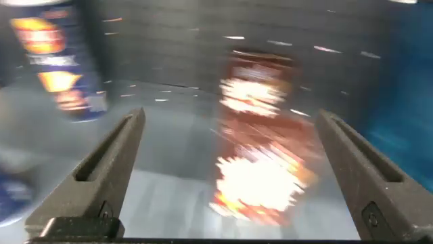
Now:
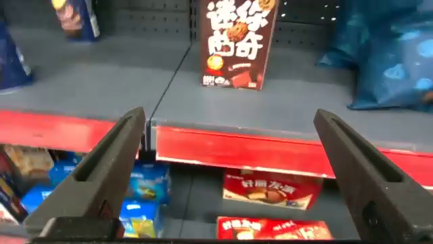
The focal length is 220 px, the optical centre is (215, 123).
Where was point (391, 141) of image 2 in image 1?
out of view
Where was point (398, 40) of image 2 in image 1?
out of view
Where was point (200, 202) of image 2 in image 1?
out of view
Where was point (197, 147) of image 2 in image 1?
out of view
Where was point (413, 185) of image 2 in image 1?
on the gripper
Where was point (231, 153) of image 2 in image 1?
out of view
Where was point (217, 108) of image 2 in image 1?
out of view
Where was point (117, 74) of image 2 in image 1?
hidden
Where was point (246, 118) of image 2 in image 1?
out of view
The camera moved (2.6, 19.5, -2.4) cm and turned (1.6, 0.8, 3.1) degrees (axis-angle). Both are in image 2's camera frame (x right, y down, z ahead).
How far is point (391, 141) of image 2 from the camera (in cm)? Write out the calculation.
Match in image 1: out of view, so can't triangulate
Estimated depth ≈ 24.5 cm
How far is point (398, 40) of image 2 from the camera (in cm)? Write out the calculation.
Match in image 1: out of view, so can't triangulate
Estimated depth ≈ 27.1 cm
